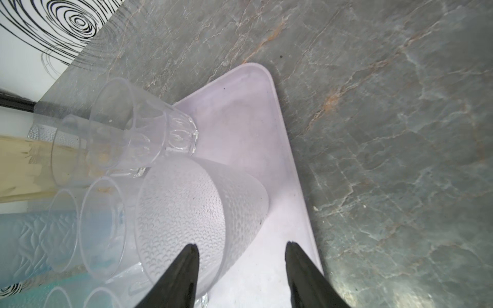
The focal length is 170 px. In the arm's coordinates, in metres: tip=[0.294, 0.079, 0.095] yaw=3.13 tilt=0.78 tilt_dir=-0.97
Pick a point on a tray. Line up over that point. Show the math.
Tray: pixel (233, 109)
Where the gripper would land: (281, 220)
Offset right in the picture ≈ -0.053 m
Offset up in the picture ≈ 0.114 m
Picture right, in the arm's axes = (cos(yaw), sin(yaw)) = (cos(3.13), sin(3.13)) = (-1.000, 0.012)
Picture up, in the arm's axes = (-sin(yaw), cos(yaw)) = (-0.012, -1.000)
Move = offset right * picture right + offset up * picture up = -0.053 * (-1.000, 0.012) + 0.114 * (-0.012, -1.000) = (0.052, -0.115) m
New position = tip + move = (0.294, 0.079) + (0.052, -0.115) = (0.346, -0.036) m
Length of the move = sqrt(0.052^2 + (-0.115)^2) = 0.126 m
Lined up before moving (within 0.02 m)? 0.126 >= 0.02, so no
